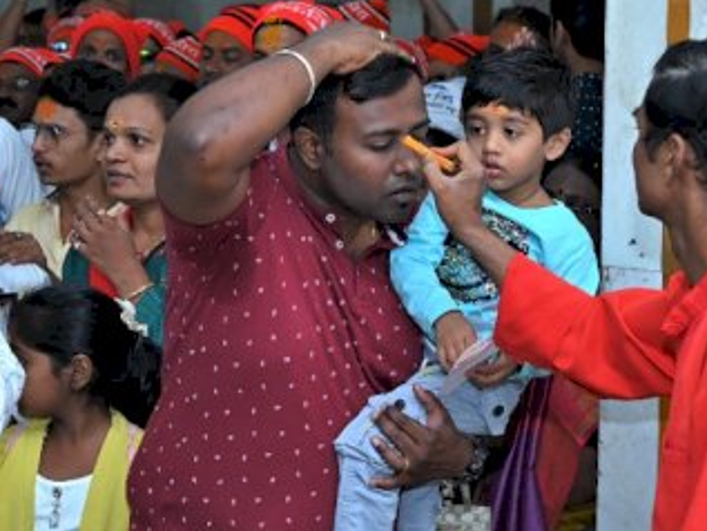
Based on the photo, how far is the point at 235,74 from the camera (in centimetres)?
342

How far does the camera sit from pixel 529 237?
4284mm

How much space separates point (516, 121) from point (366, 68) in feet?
2.81

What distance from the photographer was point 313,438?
141 inches

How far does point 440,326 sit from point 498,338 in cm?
28

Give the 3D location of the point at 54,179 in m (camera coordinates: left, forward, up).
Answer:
(0.76, 5.59, 0.22)

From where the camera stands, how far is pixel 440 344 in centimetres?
374

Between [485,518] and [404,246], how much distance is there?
0.61m

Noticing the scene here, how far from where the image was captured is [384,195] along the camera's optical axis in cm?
359

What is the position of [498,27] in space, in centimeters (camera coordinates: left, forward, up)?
(-49, 757, 80)

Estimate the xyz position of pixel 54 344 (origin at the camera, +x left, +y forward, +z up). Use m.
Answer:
(0.58, 4.28, -0.15)

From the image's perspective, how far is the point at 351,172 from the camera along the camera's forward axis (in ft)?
11.7

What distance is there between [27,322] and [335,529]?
38.0 inches

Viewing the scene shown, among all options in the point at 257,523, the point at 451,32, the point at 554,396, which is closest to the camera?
the point at 257,523

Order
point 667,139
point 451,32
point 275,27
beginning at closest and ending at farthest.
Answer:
1. point 667,139
2. point 275,27
3. point 451,32

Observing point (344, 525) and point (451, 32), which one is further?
point (451, 32)

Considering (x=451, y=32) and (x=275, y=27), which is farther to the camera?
(x=451, y=32)

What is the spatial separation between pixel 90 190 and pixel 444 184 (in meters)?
2.26

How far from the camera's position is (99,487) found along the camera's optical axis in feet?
14.1

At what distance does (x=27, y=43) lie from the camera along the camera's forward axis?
392 inches

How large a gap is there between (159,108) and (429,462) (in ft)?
4.97

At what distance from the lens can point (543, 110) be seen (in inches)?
174

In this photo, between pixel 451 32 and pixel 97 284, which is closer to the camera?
pixel 97 284
